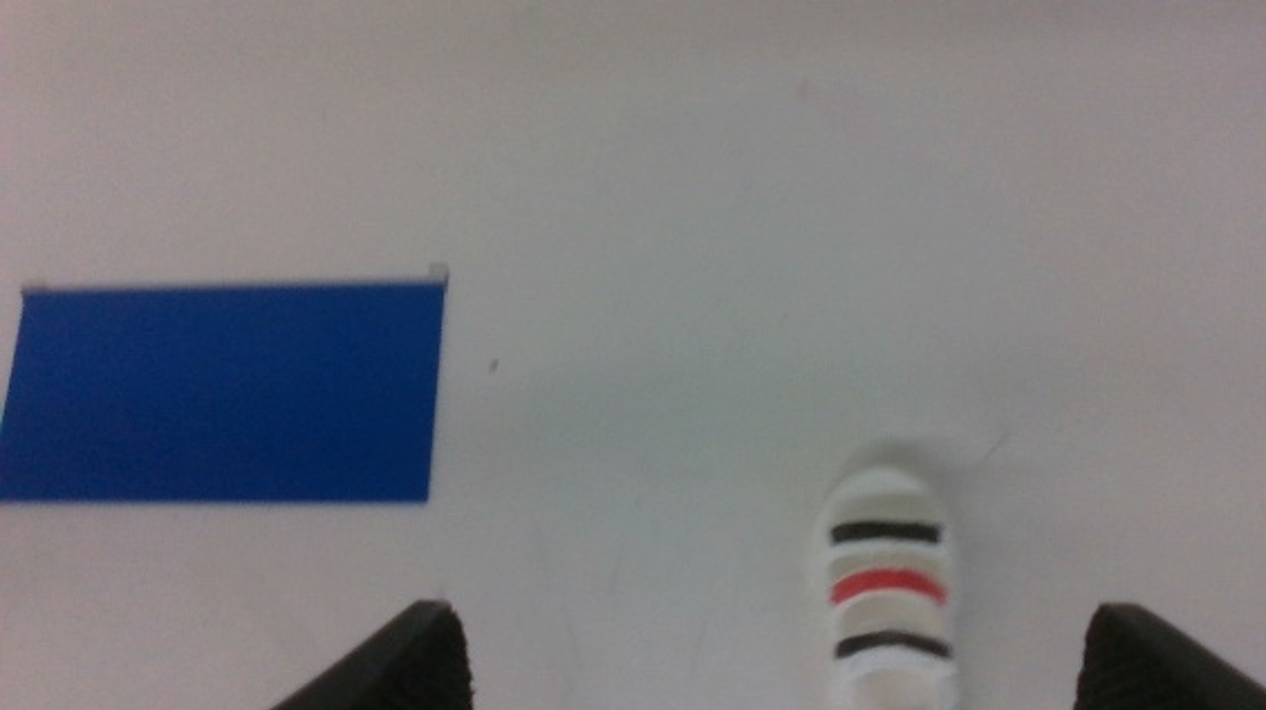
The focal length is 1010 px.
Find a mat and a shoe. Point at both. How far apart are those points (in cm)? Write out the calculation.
Mat: pixel (220, 390), depth ≈ 47.2 cm
Shoe: pixel (890, 621), depth ≈ 37.2 cm
Offset in the image plane ≈ 30.5 cm
Depth offset = 47.2 − 37.2 = 10.0 cm
Total distance = √(offset in the image plane² + depth offset²) = √(30.5² + 10.0²) = 32.1 cm
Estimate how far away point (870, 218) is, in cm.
44.6
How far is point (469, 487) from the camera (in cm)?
44.0
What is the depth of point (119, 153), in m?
0.519
